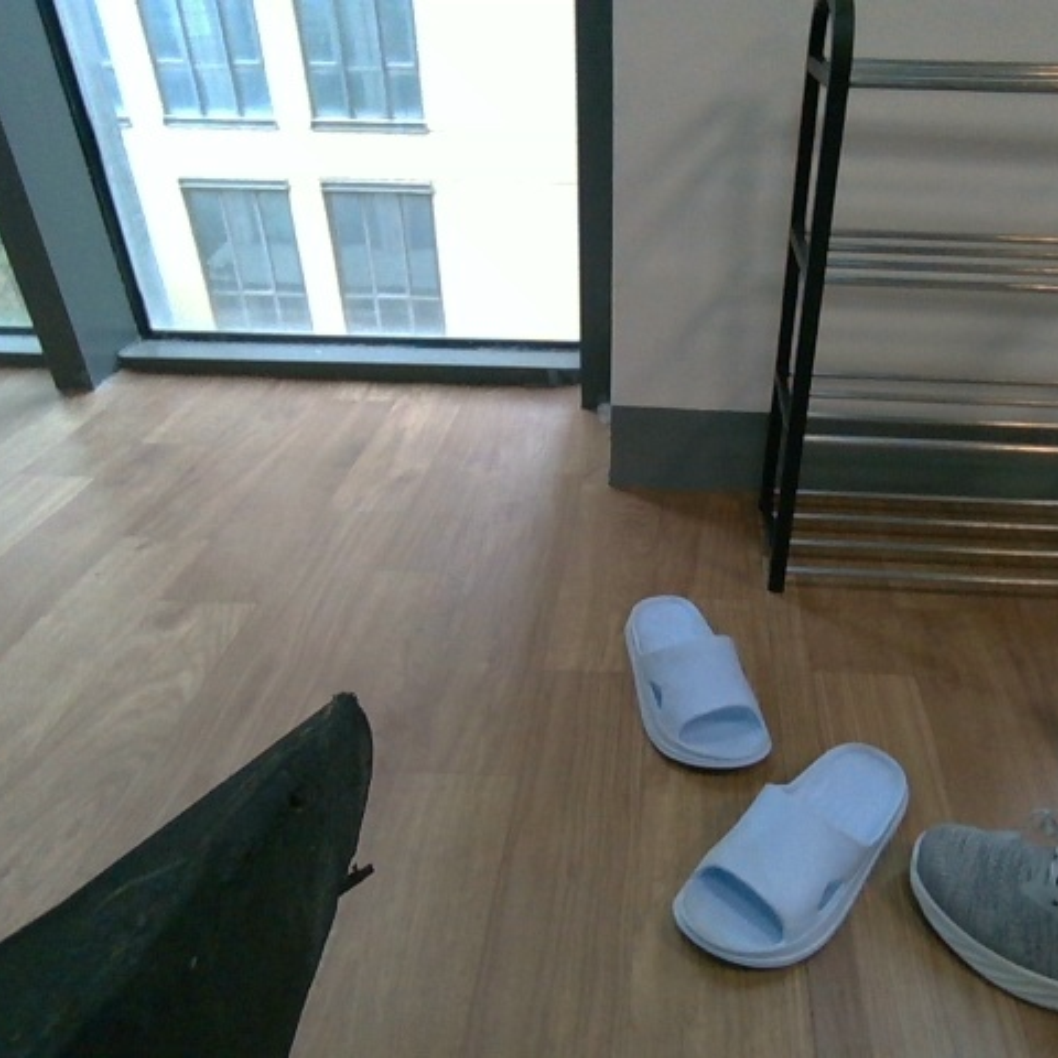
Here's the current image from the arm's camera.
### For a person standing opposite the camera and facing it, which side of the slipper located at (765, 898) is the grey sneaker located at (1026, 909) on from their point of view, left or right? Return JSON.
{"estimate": "left"}

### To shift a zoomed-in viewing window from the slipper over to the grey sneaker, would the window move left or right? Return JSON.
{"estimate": "right"}

